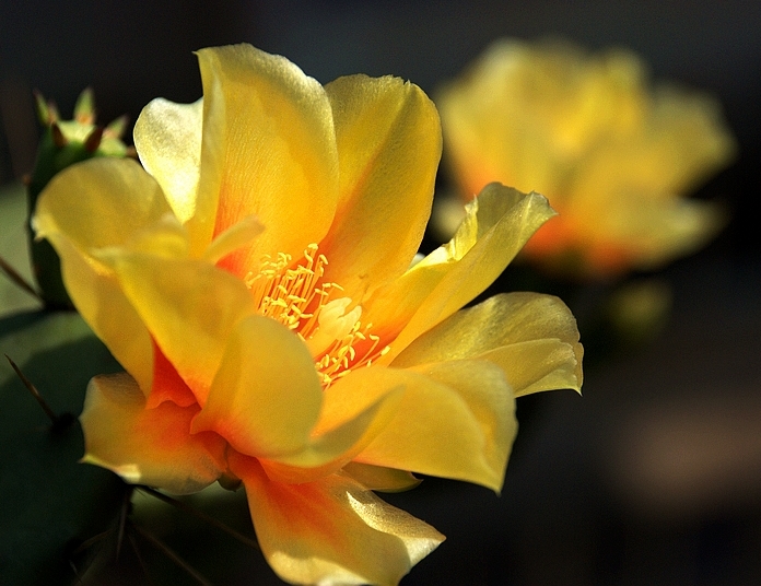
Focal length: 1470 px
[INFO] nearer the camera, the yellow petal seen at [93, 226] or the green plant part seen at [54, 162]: yellow petal
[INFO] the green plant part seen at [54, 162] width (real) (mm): 15
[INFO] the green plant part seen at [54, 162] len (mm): 35
